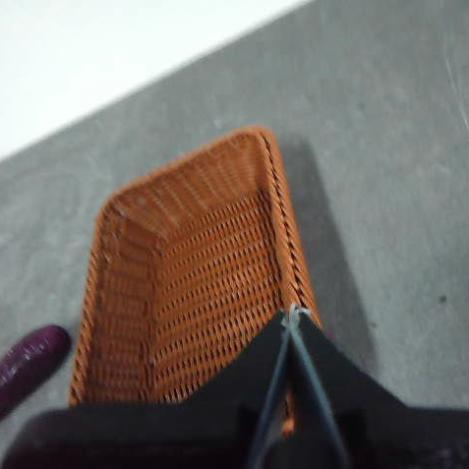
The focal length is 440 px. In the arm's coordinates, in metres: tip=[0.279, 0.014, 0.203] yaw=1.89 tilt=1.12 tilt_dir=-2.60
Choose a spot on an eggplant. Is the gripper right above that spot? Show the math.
Eggplant: pixel (17, 374)
Spot straight below the gripper: (420, 467)
Error right in the image ≈ -0.350 m
Error up in the image ≈ 0.100 m
Image right, in the arm's axes = (cos(yaw), sin(yaw)) = (cos(1.89), sin(1.89)) = (-0.314, 0.949)
Image up, in the arm's axes = (-sin(yaw), cos(yaw)) = (-0.949, -0.314)
Move = error right × image right + error up × image up = -0.350 × (-0.314, 0.949) + 0.100 × (-0.949, -0.314) = (0.015, -0.364) m
Goal = tip + move = (0.279, 0.014) + (0.015, -0.364) = (0.294, -0.350) m
Distance to move = √(0.015² + (-0.364)²) = 0.364 m
Lined up (within 0.02 m)? 0.364 ≥ 0.02, so no
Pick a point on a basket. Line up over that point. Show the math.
Basket: pixel (199, 265)
Spot straight below the gripper: (420, 467)
Error right in the image ≈ -0.171 m
Error up in the image ≈ 0.181 m
Image right, in the arm's axes = (cos(yaw), sin(yaw)) = (cos(1.89), sin(1.89)) = (-0.314, 0.949)
Image up, in the arm's axes = (-sin(yaw), cos(yaw)) = (-0.949, -0.314)
Move = error right × image right + error up × image up = -0.171 × (-0.314, 0.949) + 0.181 × (-0.949, -0.314) = (-0.118, -0.219) m
Goal = tip + move = (0.279, 0.014) + (-0.118, -0.219) = (0.161, -0.205) m
Distance to move = √((-0.118)² + (-0.219)²) = 0.249 m
Lined up to begin with (within 0.02 m)? 0.249 ≥ 0.02, so no
